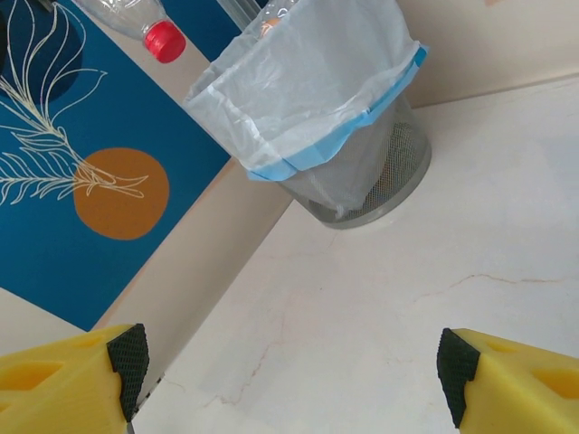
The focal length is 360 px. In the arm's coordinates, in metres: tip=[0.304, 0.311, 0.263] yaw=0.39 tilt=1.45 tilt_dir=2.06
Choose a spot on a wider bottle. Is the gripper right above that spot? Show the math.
Wider bottle: pixel (141, 20)
Going straight down, the gripper lands: below the image
Offset right in the image ≈ -0.077 m
Offset up in the image ≈ 0.294 m
Image right, in the arm's axes = (cos(yaw), sin(yaw)) = (cos(0.39), sin(0.39)) = (0.925, 0.380)
Image up, in the arm's axes = (-sin(yaw), cos(yaw)) = (-0.380, 0.925)
Move = offset right × image right + offset up × image up = -0.077 × (0.925, 0.380) + 0.294 × (-0.380, 0.925) = (-0.183, 0.243) m
New position = tip + move = (0.304, 0.311) + (-0.183, 0.243) = (0.121, 0.554) m
Distance to move = √((-0.183)² + 0.243²) = 0.304 m
Lined up (within 0.02 m)? 0.304 ≥ 0.02, so no
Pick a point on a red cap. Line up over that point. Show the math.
Red cap: pixel (166, 42)
Going straight down, the gripper lands: below the image
Offset right in the image ≈ -0.069 m
Offset up in the image ≈ 0.281 m
Image right, in the arm's axes = (cos(yaw), sin(yaw)) = (cos(0.39), sin(0.39)) = (0.925, 0.380)
Image up, in the arm's axes = (-sin(yaw), cos(yaw)) = (-0.380, 0.925)
Move = offset right × image right + offset up × image up = -0.069 × (0.925, 0.380) + 0.281 × (-0.380, 0.925) = (-0.171, 0.234) m
New position = tip + move = (0.304, 0.311) + (-0.171, 0.234) = (0.133, 0.545) m
Distance to move = √((-0.171)² + 0.234²) = 0.290 m
Lined up before moving (within 0.02 m)? 0.290 ≥ 0.02, so no
